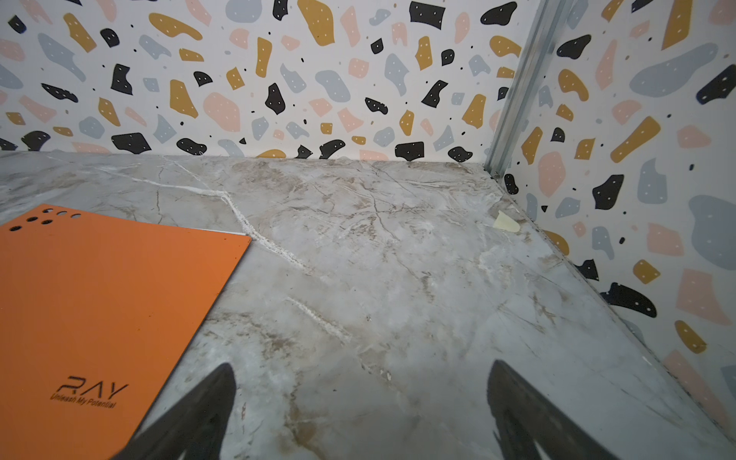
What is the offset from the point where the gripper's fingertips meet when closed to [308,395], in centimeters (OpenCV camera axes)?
(-3.6, 5.6, 8.0)

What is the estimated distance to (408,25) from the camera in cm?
38.2

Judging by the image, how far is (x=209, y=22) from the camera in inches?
14.42

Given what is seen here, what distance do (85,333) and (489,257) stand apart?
1.191 ft

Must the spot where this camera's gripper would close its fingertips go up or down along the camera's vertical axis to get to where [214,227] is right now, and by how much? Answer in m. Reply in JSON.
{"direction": "up", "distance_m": 0.050}

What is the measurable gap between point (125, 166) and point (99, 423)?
1.215ft

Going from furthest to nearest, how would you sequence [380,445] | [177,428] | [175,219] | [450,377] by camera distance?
[175,219] > [450,377] > [380,445] > [177,428]

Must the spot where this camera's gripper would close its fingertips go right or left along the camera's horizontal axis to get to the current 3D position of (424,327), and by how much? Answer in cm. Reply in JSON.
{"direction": "right", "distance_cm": 5.2}

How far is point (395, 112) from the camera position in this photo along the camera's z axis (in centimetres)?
45.1

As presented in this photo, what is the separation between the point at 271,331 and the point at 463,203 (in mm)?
290

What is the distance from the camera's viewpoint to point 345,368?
0.618ft

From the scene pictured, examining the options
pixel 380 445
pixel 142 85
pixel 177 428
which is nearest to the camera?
pixel 177 428

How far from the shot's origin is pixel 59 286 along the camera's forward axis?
0.717 ft

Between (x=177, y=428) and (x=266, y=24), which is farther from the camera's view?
(x=266, y=24)

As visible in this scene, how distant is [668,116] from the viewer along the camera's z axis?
25.5cm

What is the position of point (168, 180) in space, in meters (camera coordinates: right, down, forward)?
(-0.280, -0.063, 0.370)

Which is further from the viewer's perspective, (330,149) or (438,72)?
(330,149)

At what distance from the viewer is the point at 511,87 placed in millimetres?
431

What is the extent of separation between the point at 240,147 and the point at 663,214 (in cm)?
57.8

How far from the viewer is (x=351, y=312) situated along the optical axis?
223mm

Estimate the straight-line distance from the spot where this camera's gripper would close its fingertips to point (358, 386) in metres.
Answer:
0.101

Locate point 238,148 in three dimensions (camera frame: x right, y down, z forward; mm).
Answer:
(-228, -135, 469)

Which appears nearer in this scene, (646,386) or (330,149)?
(646,386)

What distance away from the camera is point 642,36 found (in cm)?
27.7

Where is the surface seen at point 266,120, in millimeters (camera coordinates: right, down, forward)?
(-168, -174, 445)

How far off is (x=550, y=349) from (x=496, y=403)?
163 millimetres

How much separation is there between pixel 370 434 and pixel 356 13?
46.0cm
